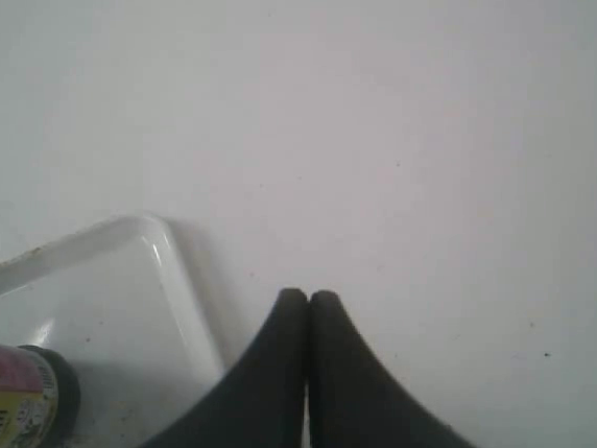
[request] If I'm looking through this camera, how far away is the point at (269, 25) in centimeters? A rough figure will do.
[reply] 43 centimeters
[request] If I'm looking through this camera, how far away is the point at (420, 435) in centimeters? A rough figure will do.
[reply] 7 centimeters
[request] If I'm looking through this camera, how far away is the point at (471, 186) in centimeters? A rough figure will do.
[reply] 37 centimeters
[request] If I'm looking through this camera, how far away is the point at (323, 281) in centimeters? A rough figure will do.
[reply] 34 centimeters
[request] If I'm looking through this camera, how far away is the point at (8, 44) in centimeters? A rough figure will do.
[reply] 43 centimeters
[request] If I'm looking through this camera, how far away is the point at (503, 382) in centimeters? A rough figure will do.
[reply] 32 centimeters
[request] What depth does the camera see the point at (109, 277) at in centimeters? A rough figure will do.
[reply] 35 centimeters
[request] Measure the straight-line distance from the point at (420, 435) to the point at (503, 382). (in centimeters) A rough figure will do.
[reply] 28 centimeters
